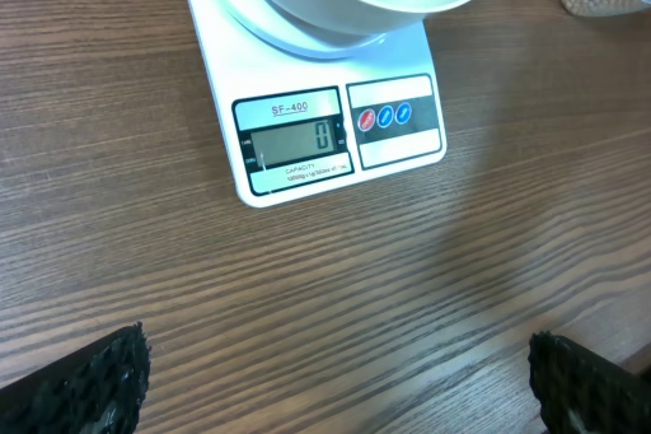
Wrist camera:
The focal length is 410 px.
Q: Length of the display at pixel column 287, row 143?
A: about 4.9 centimetres
Q: In the real world, how wide is the display at pixel column 287, row 143?
A: about 1.9 centimetres
